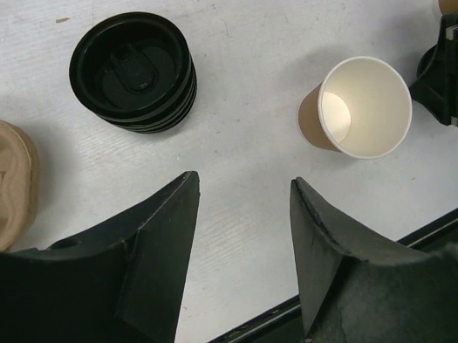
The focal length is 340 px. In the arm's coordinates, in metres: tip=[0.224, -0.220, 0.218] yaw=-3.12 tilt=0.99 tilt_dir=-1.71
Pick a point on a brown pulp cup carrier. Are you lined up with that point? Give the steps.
Brown pulp cup carrier: at (7, 154)
Going straight down, the gripper lands at: (203, 176)
Offset right in the picture ≈ -0.161 m
Offset up in the picture ≈ 0.016 m
Picture right, in the arm's axes = (cos(yaw), sin(yaw)) = (cos(-3.12), sin(-3.12)) = (-1.000, -0.022)
Picture up, in the arm's axes = (-sin(yaw), cos(yaw)) = (0.022, -1.000)
Move = offset right × picture right + offset up × picture up = -0.161 × (-1.000, -0.022) + 0.016 × (0.022, -1.000) = (0.161, -0.012) m
Goal = tip + move = (0.224, -0.220) + (0.161, -0.012) = (0.385, -0.232) m
Distance to move = √(0.161² + (-0.012)²) = 0.161 m
Lined up (within 0.02 m)? 0.161 ≥ 0.02, so no
